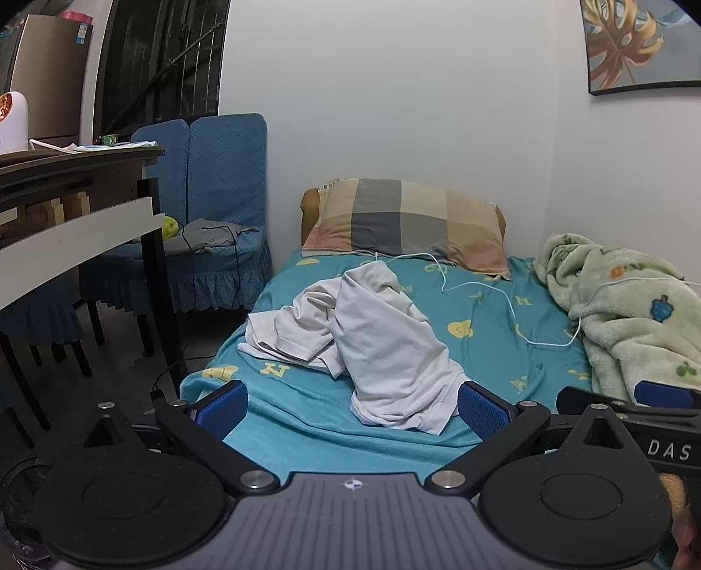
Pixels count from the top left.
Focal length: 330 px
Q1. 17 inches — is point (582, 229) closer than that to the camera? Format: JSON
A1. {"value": false}

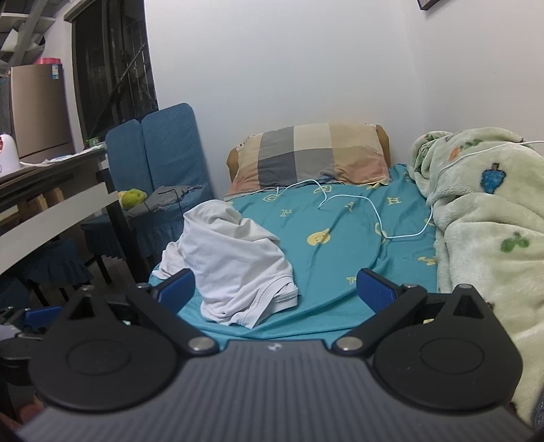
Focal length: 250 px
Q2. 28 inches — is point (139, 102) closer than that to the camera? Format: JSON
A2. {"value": false}

